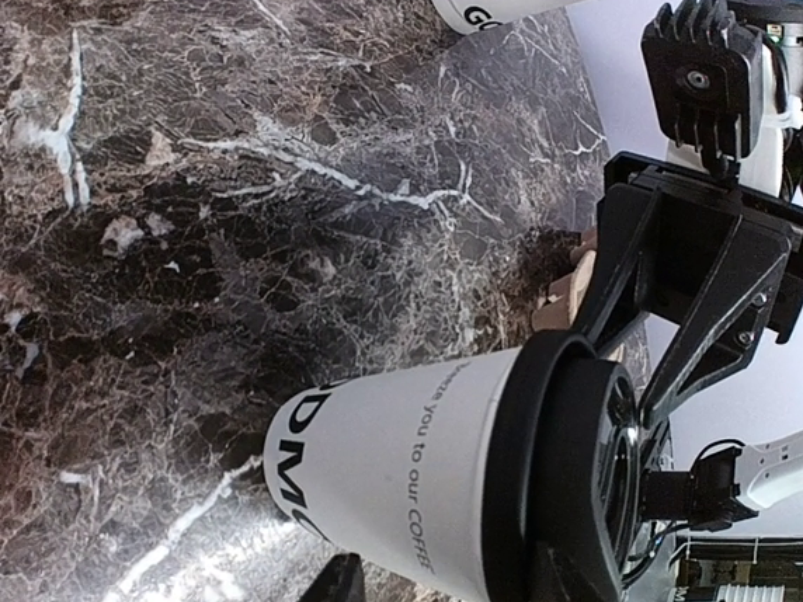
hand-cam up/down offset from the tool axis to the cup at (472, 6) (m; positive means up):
0.171
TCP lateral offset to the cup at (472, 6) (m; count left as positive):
-0.021
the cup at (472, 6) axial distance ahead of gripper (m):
0.299
